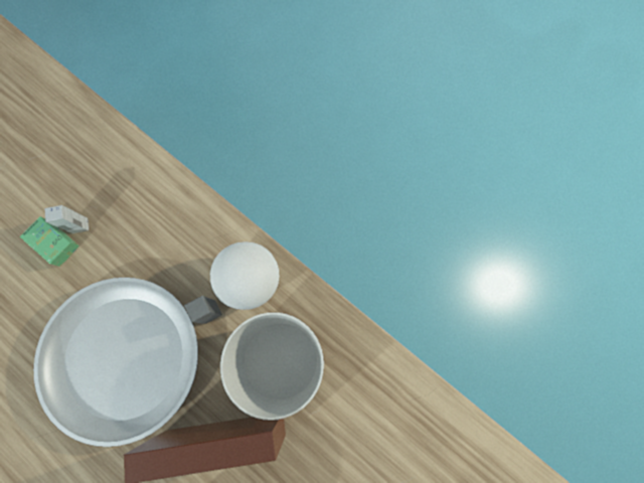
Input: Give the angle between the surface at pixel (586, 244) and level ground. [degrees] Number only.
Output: 0
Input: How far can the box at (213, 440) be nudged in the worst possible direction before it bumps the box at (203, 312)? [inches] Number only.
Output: 4.2
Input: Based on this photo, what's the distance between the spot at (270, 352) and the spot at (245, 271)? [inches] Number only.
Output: 4.3
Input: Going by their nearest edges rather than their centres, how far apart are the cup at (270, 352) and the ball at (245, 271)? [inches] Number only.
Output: 0.6
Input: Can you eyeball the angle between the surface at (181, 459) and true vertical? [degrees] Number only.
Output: 90
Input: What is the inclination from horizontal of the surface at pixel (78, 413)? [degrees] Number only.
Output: 26
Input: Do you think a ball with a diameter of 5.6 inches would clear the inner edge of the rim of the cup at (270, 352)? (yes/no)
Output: No
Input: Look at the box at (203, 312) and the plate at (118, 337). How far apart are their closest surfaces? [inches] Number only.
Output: 0.3
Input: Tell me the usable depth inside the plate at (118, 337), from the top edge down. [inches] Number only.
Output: 0.7
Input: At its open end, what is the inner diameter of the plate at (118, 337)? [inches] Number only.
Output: 6.5
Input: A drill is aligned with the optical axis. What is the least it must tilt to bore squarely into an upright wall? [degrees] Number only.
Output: 77
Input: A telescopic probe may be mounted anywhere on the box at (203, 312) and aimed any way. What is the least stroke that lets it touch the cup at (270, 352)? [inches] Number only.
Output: 1.5
